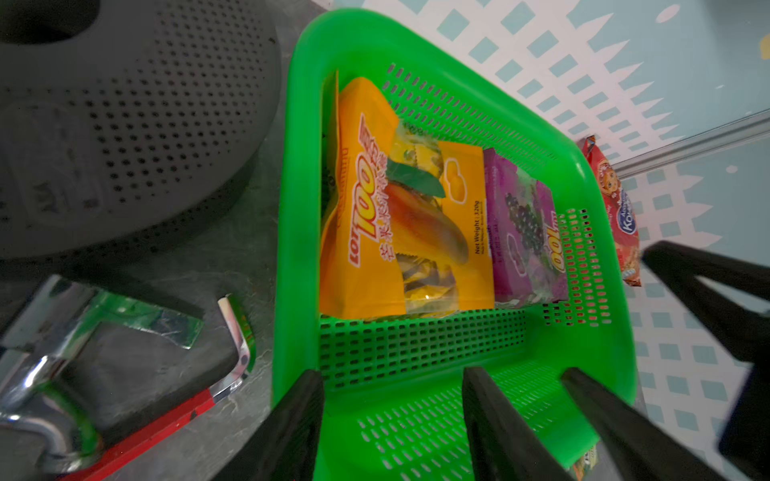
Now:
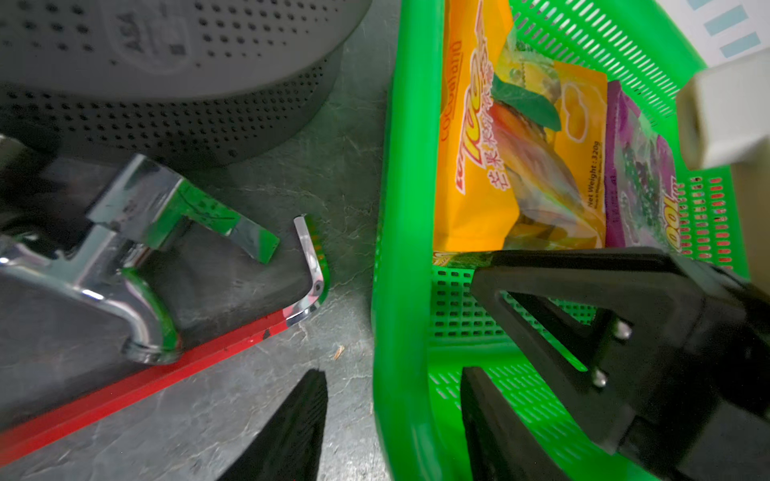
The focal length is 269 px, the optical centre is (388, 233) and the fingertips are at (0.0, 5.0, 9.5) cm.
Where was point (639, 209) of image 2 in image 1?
[525, 244]
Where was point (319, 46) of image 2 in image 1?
[223, 173]
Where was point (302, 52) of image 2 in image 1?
[207, 181]
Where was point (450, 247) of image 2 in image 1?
[348, 315]
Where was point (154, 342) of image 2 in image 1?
[71, 449]
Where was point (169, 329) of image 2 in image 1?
[89, 432]
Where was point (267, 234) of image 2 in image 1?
[191, 319]
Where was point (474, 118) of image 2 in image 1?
[368, 201]
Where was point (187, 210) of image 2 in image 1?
[106, 316]
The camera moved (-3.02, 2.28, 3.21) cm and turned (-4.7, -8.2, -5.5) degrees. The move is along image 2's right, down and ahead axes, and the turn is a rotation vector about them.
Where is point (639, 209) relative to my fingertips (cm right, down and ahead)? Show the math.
Same point in image 1: (525, 244)
Lens distortion: small
Corrected for the turn = (525, 244) rotated by (4.7, 8.2, 5.5) degrees = (576, 238)
Disparity in x = 576 - 639 = -63 px
Pixels from centre = 576 - 388 = 188 px
Depth = (focal length × move right - pixels from centre × move ahead) / disparity = (269 × (-3.02) - 188 × 3.21) / (-63) = (-812.38 - 603.48) / (-63) = -1415.86 / (-63) = 22.5 cm
Right of the camera = (x - centre x) × depth / focal length = (639 - 388) × 22.5 / 269 = 21.0 cm
Down from the camera = (y - centre y) × depth / focal length = (209 - 233) × 22.5 / 269 = -2.0 cm
From the fingertips = (right, down, depth) - fingertips = (21.0, -2.0, 22.5) - (0.0, 5.0, 9.5) = (21.0, -7.0, 13.0) cm
Would the fingertips close on that exact spot? no
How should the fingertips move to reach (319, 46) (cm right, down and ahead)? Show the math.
Same point in image 1: (223, 173)
Lens distortion: small
Corrected for the turn = (223, 173) rotated by (4.7, 8.2, 5.5) degrees = (276, 141)
Disparity in y = 141 - 46 = 95 px
Pixels from centre = 141 - 233 = -92 px
Depth = (focal length × move down - pixels from centre × move ahead) / disparity = (269 × 2.28 - (-92) × 3.21) / 95 = (613.32 - (-295.32)) / 95 = 908.64 / 95 = 9.6 cm
Right of the camera ≈ -2.4 cm
Down from the camera ≈ -6.2 cm
From the fingertips = (right, down, depth) - fingertips = (-2.4, -6.2, 9.6) - (0.0, 5.0, 9.5) = (-2.4, -11.2, 0.1) cm
Would the fingertips close on that exact spot? no
